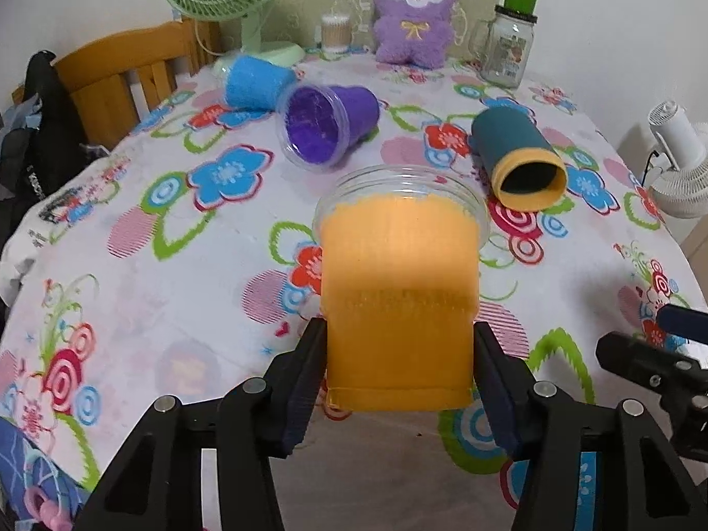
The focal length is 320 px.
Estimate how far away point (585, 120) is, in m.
0.447
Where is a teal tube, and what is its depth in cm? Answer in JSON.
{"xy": [517, 151], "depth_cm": 22.9}
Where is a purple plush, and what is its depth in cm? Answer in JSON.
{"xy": [414, 18], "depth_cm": 42.4}
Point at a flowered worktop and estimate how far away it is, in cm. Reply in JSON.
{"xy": [162, 264], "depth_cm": 19.0}
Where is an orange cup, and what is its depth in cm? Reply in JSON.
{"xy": [399, 296], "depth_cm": 9.8}
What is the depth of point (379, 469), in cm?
12.8
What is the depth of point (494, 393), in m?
0.084
